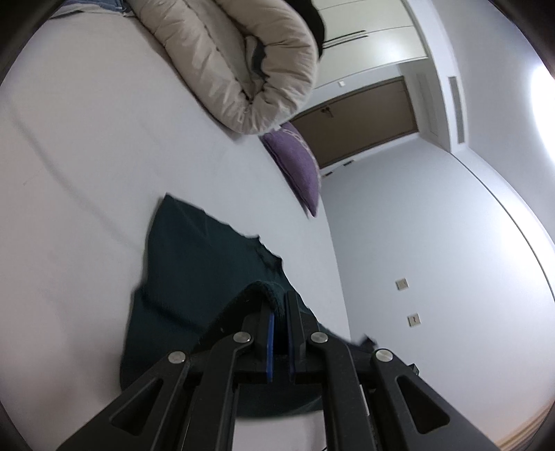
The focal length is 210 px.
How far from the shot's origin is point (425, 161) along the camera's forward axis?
83.74 inches

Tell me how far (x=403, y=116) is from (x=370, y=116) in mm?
530

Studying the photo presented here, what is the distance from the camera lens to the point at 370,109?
231.8 centimetres

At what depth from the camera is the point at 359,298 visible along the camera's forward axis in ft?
5.485

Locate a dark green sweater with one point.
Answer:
(194, 277)

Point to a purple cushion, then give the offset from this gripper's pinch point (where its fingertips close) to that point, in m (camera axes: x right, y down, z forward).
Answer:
(298, 170), offset (0.088, -0.324, 0.728)

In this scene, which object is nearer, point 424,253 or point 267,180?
point 267,180

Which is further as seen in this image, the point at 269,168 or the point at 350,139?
the point at 350,139

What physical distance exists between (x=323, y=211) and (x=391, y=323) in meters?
1.006

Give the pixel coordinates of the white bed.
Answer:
(86, 156)

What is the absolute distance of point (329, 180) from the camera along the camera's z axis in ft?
9.585

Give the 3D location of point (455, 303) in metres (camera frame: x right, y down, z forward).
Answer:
(1.361, 0.482, 1.152)

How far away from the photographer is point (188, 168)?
339mm

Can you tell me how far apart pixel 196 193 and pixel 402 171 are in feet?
8.788

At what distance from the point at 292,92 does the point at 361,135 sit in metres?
2.702

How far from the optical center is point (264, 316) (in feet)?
0.313

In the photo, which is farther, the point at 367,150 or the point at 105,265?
the point at 367,150

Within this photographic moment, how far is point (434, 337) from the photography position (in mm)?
1118

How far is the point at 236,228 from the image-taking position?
417mm

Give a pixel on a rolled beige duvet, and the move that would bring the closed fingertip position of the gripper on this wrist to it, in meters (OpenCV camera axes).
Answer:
[242,62], offset (-0.097, -0.535, 0.313)

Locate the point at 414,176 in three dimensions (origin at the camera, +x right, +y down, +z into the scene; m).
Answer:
(1.647, -0.755, 2.097)
